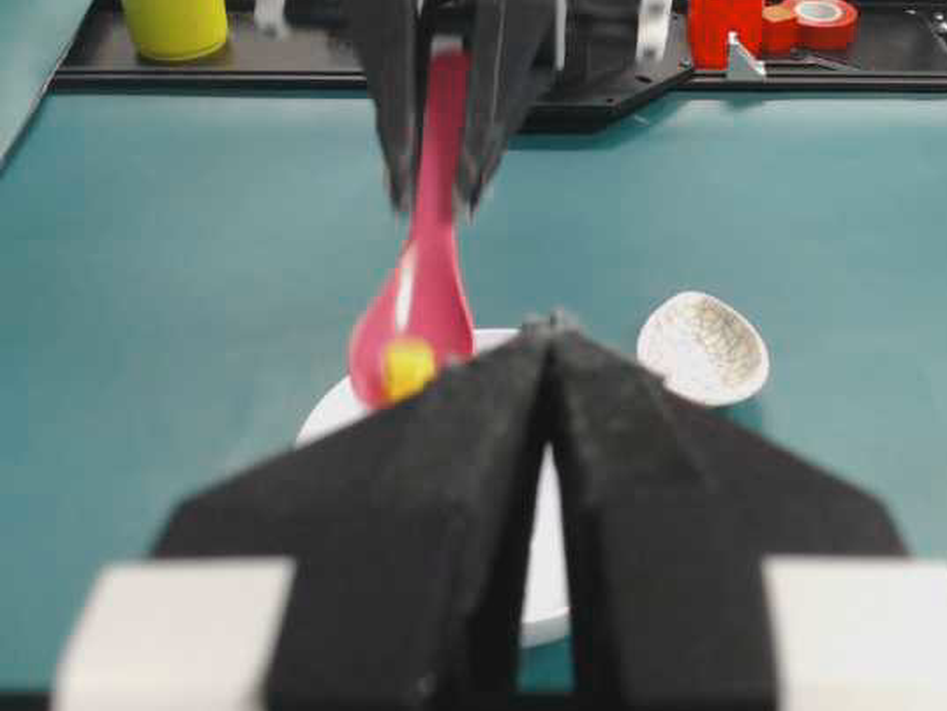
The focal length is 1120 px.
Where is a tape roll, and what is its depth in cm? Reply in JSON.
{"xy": [812, 22], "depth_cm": 83.4}
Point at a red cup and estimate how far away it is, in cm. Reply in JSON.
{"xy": [727, 6], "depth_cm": 79.1}
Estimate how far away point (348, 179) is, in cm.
68.6
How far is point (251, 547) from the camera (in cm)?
6.3
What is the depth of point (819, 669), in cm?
5.4
